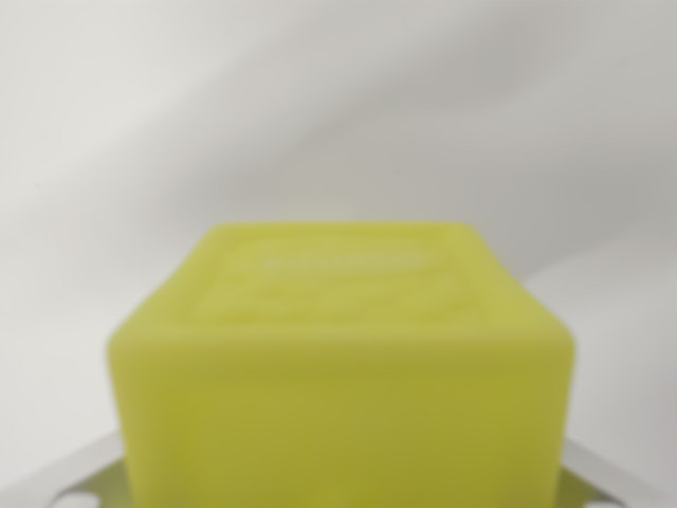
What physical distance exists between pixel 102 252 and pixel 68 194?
20mm

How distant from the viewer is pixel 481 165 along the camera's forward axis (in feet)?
0.532

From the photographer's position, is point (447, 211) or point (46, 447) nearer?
point (447, 211)

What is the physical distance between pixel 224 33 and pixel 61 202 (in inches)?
2.84

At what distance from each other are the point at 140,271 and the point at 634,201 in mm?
156

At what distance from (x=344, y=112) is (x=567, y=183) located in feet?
0.233

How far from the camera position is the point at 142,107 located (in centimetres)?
15.8

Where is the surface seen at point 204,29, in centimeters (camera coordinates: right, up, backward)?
(-4.0, 6.4, -15.2)

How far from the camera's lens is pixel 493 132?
16.0 centimetres

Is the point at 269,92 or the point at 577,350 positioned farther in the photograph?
the point at 577,350

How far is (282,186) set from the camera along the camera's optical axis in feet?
0.539

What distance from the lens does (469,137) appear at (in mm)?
160

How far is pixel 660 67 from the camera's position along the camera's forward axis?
154mm

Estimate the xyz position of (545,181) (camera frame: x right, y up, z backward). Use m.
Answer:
(0.060, 0.023, -0.164)

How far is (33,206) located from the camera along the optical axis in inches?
6.56

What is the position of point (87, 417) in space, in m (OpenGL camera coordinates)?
(-0.090, -0.056, -0.186)

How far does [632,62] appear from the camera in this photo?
0.154 metres

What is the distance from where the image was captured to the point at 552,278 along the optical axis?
0.172m

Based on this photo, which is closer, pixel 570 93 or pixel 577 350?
pixel 570 93

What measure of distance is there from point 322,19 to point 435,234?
0.071 metres

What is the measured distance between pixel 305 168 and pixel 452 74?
2.00 inches
